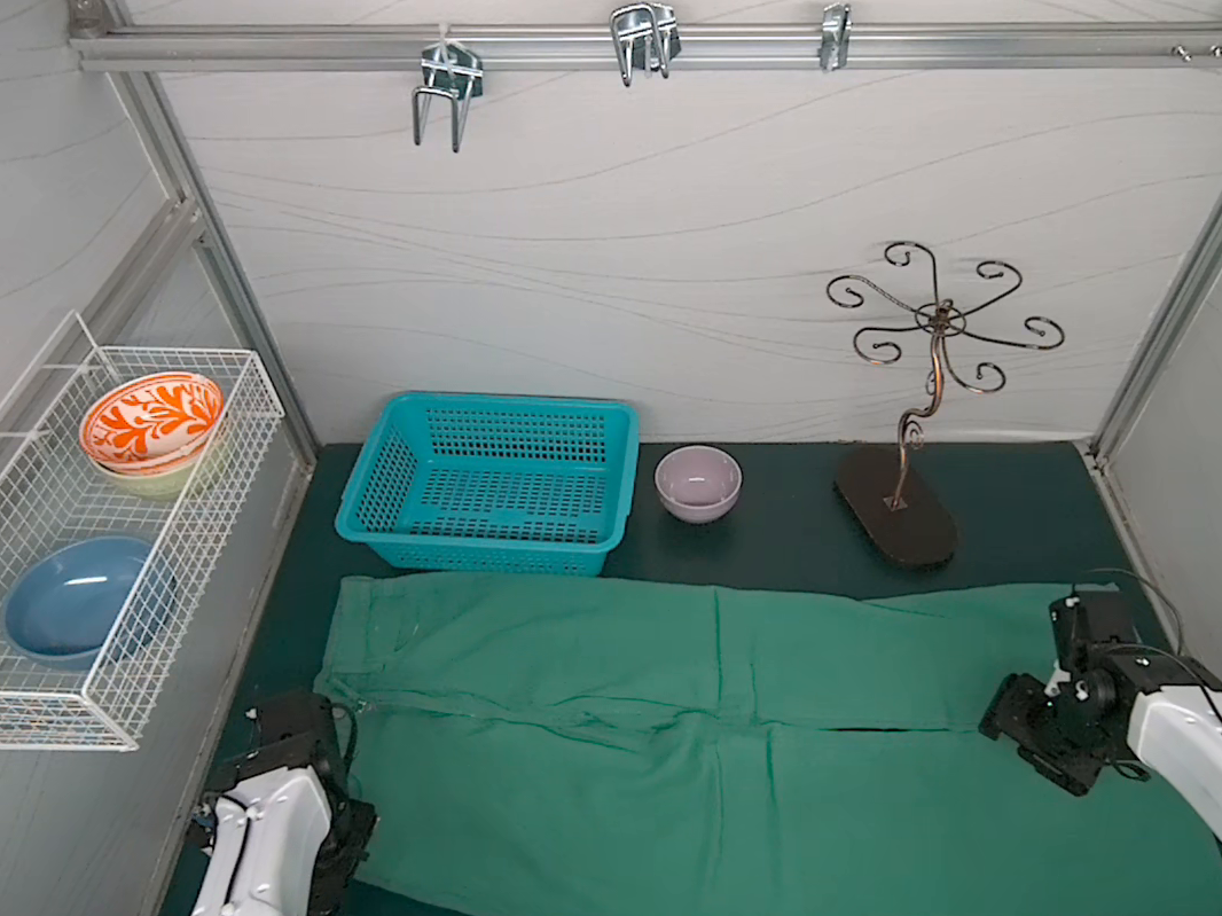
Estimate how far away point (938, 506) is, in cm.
114.4
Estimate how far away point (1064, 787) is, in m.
0.790
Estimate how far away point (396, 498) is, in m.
1.127
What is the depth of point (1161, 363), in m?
1.120
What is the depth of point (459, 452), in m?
1.194
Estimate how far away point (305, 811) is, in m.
0.576
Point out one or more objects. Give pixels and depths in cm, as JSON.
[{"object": "green long pants", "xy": [581, 760], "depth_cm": 91.7}, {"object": "small pink bowl", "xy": [691, 482], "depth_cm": 114.5}, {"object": "dark metal jewelry stand", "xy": [878, 484], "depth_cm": 115.2}, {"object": "teal plastic basket", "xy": [441, 482], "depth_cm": 119.1}]
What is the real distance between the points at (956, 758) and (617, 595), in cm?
43.9
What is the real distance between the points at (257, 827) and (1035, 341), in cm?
83.4
